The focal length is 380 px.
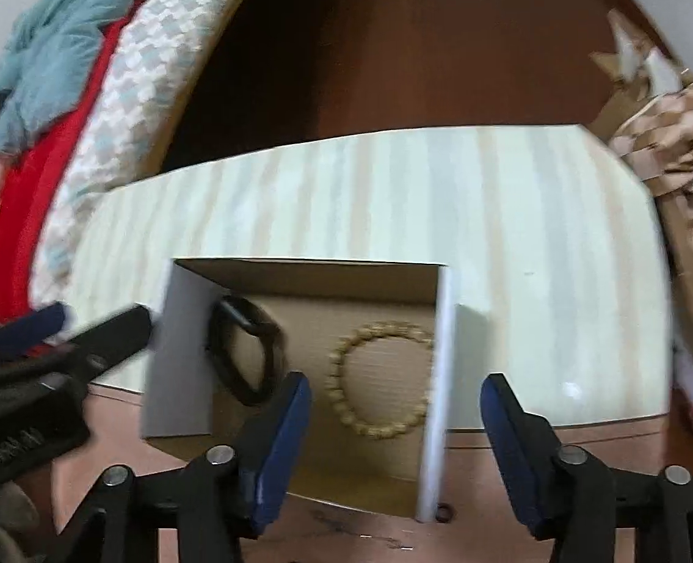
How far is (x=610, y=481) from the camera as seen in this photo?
5.7 cm

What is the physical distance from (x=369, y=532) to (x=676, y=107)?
0.653 m

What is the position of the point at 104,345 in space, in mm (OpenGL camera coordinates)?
(-87, -22, -113)

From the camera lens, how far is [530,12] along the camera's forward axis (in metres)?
0.842

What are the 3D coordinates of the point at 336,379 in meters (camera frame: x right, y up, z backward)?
(-0.007, -0.063, -0.238)

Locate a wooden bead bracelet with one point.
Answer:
(383, 380)

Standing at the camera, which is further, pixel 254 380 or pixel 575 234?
pixel 254 380

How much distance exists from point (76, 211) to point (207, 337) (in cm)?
32.9

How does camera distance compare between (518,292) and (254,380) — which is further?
(254,380)

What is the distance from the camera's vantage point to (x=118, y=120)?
1.483 ft

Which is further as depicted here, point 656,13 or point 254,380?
point 656,13

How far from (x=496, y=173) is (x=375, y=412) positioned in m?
0.183

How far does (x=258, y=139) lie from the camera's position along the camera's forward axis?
96.7 centimetres

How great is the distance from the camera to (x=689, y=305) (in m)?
0.356

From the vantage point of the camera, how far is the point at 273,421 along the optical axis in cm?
9.1

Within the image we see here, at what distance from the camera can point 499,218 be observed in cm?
23.6

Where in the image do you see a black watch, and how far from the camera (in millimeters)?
(245, 353), 268 millimeters

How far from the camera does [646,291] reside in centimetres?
18.6

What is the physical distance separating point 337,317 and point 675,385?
644 mm

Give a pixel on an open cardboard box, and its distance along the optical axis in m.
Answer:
(178,359), 0.234 m
